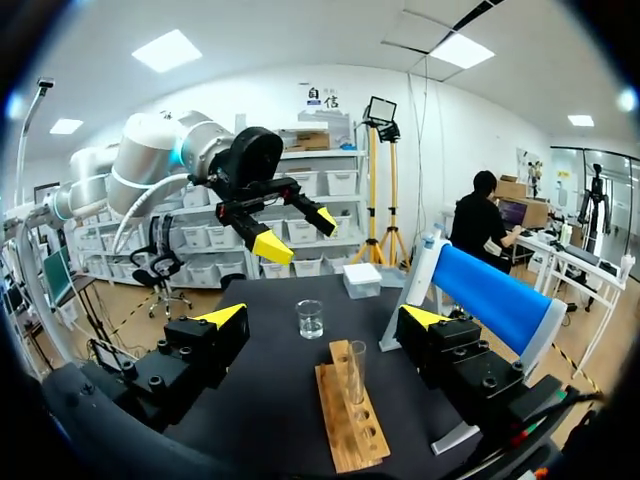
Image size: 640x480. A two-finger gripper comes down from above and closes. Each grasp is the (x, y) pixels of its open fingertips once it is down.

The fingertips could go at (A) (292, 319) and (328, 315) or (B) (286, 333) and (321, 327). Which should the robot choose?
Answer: A

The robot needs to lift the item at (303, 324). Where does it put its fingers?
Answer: [[293, 318], [326, 315]]

